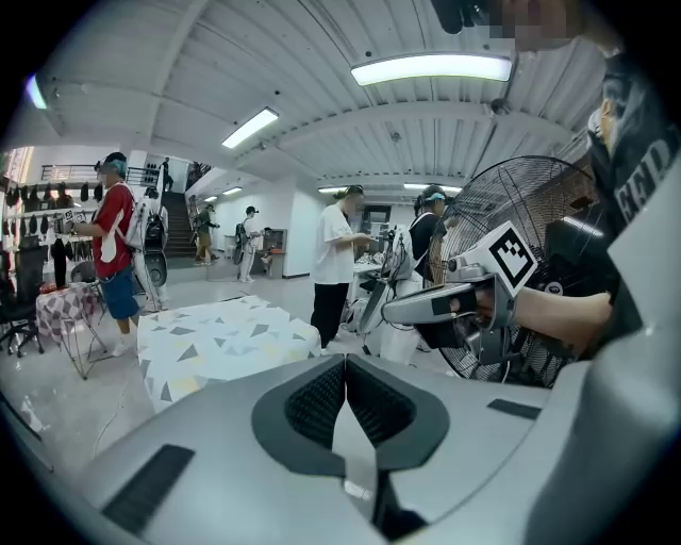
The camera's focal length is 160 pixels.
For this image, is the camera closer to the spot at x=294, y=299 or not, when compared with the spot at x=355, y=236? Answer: No
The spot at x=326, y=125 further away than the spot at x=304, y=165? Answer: No
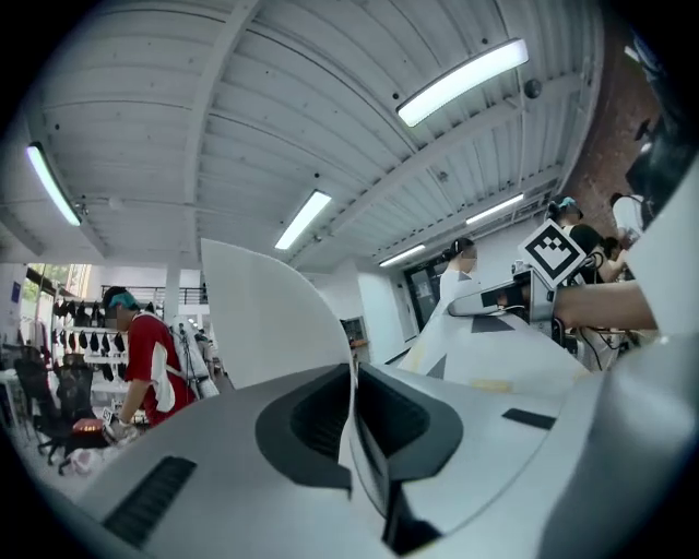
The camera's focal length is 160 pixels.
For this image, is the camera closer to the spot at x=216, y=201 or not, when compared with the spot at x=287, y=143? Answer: No
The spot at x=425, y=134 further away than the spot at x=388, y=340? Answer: No
